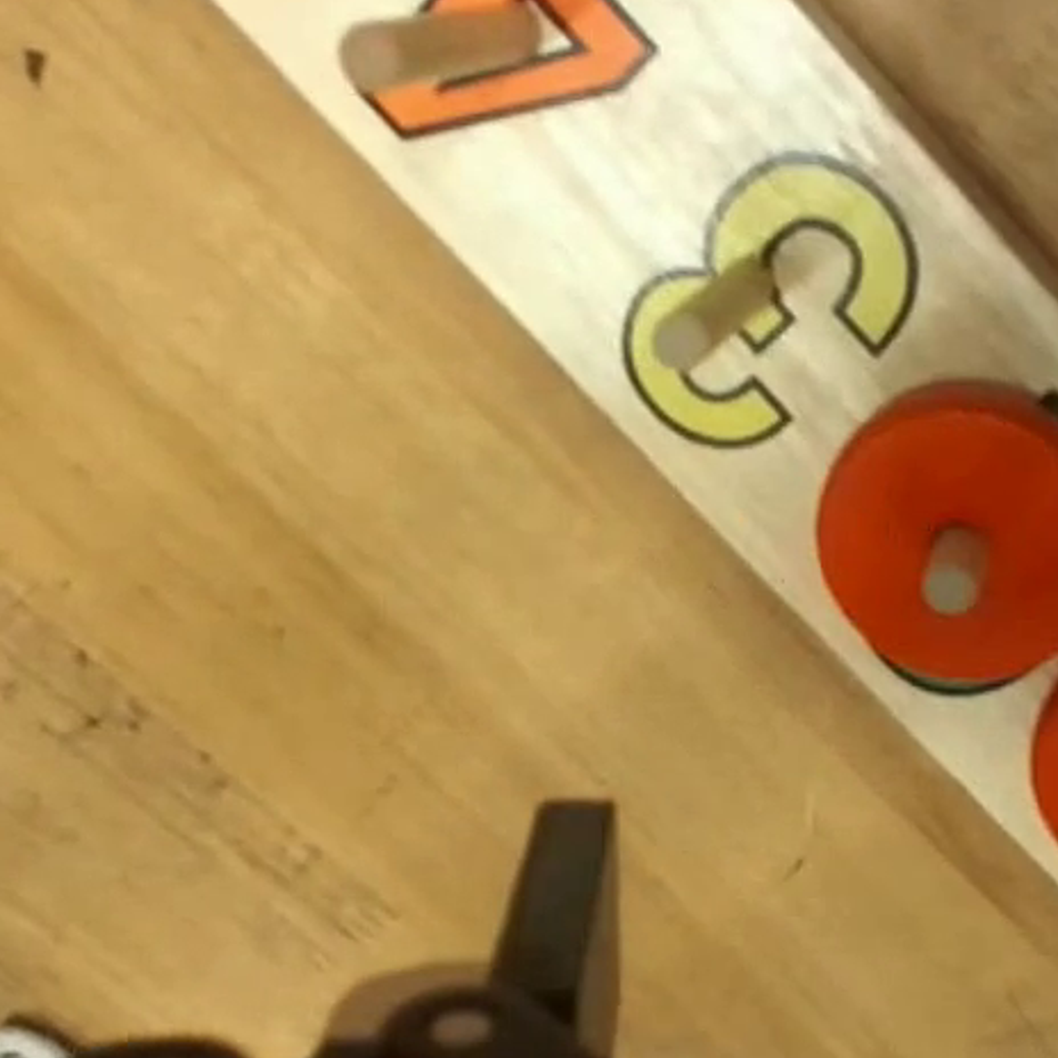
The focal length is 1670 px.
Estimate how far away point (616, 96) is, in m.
0.210
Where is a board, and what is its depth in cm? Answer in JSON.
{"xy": [682, 147], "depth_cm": 21.1}
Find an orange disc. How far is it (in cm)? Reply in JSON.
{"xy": [965, 500], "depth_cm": 20.1}
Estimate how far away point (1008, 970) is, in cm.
25.4
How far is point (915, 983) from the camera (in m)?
0.259
